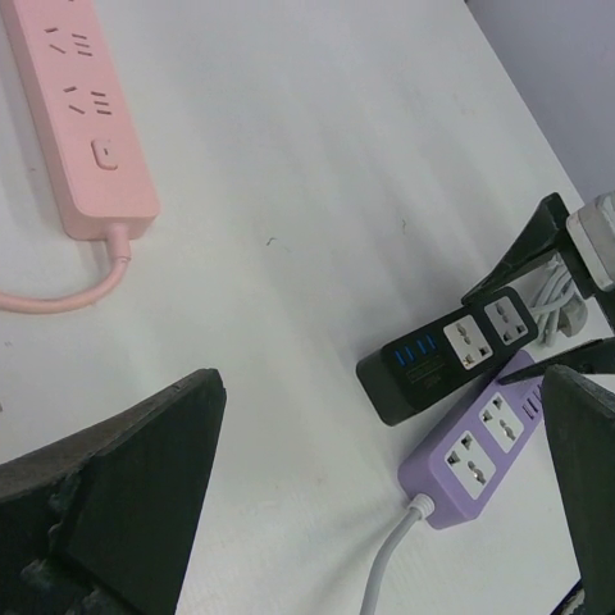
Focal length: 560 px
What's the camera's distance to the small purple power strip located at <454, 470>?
The depth is 340 mm.
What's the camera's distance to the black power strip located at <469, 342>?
The depth is 396 mm.
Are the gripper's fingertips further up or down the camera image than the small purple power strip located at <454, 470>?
In the camera image, the gripper's fingertips appear further up.
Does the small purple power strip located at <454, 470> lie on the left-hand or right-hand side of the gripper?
For the small purple power strip located at <454, 470>, it's right.
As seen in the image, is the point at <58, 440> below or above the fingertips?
The point at <58, 440> appears below the fingertips in the image.
